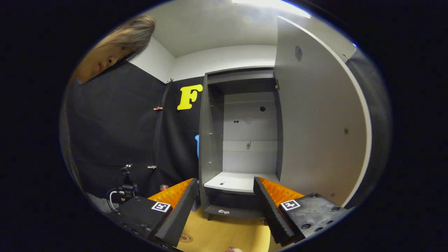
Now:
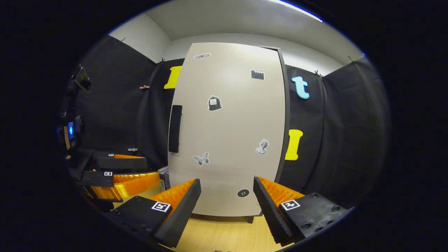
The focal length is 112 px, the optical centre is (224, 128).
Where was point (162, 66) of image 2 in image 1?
[172, 87]
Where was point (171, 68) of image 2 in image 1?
[182, 89]
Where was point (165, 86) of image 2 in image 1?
[178, 107]
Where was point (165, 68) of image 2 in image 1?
[176, 89]
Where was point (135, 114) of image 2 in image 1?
[152, 135]
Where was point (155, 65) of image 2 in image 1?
[165, 86]
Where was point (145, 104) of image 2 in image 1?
[160, 124]
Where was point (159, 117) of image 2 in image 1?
[175, 136]
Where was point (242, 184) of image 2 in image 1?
hidden
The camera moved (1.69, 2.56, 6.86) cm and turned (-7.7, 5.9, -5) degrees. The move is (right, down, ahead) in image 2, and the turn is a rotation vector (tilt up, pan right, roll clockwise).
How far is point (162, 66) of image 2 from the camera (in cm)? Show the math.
Same point in image 1: (172, 87)
Lens distortion: too large to triangulate
Depth ~ 90.6 cm
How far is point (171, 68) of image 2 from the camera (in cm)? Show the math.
Same point in image 1: (182, 89)
Lens distortion: too large to triangulate
Depth ~ 88.9 cm
